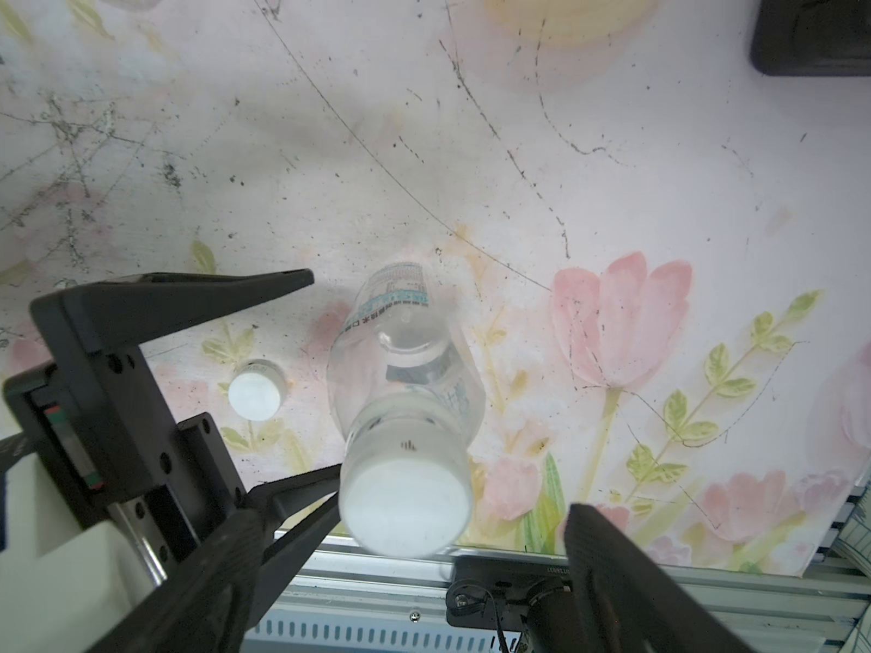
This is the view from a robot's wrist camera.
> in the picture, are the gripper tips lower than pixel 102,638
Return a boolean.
False.
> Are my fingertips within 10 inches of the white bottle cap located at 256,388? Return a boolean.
True
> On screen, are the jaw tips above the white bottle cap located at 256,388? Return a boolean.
False.
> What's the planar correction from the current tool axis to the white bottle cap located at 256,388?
Left by 11.5 centimetres, down by 7.7 centimetres.
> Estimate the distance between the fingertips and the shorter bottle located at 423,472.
1.3 centimetres.
